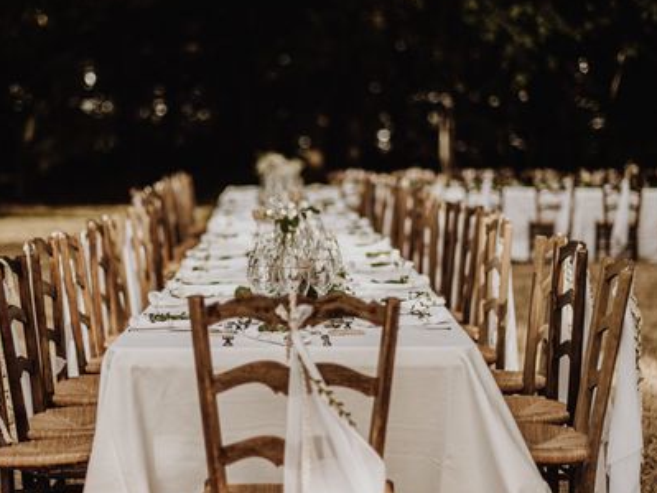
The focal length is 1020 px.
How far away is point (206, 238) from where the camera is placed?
7.09m

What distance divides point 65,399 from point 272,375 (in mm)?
1643

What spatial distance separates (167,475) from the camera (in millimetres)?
3418

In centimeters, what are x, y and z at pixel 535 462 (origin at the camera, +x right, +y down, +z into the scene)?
(72, 75, 360)

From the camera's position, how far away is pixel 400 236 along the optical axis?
8863 mm

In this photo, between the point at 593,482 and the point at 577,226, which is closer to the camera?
the point at 593,482

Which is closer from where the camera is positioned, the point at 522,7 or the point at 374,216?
the point at 374,216

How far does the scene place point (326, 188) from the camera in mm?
13831

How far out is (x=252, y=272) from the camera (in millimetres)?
4365

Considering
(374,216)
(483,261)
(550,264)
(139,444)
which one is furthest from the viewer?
(374,216)

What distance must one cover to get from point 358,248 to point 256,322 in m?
2.42

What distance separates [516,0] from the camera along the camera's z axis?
1751cm

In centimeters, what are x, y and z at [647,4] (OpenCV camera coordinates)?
(491, -373, 1600)

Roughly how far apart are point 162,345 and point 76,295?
1479 mm

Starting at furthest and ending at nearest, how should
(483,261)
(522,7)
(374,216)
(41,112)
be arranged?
(41,112)
(522,7)
(374,216)
(483,261)

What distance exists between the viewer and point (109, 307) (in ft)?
18.8

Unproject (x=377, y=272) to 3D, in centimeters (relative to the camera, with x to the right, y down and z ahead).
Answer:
(24, 13, 512)

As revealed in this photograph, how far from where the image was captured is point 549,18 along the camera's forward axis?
16980mm

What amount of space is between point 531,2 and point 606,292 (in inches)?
569

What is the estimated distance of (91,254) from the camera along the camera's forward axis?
5.21 meters

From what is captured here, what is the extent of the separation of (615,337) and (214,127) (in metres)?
24.1

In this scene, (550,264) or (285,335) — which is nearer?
(285,335)

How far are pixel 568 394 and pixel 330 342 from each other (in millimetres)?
1244
